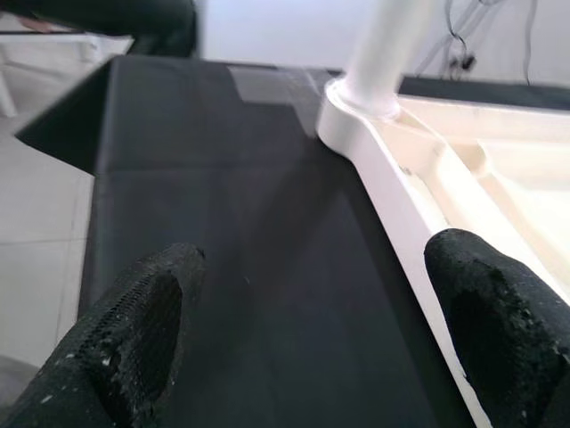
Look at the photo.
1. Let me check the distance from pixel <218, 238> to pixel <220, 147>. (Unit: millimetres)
98
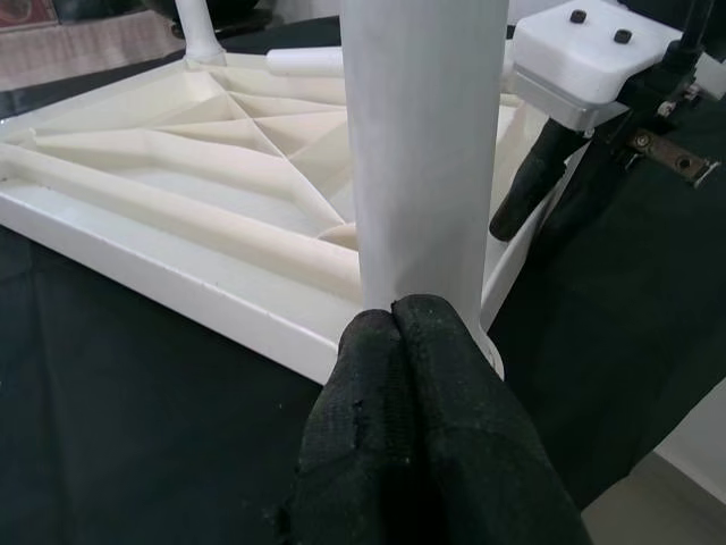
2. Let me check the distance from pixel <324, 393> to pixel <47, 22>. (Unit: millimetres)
1413
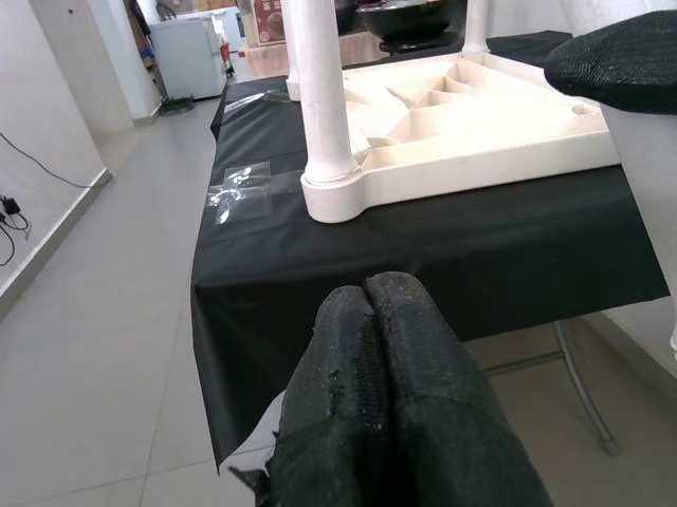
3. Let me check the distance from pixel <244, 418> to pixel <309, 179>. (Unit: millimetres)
195
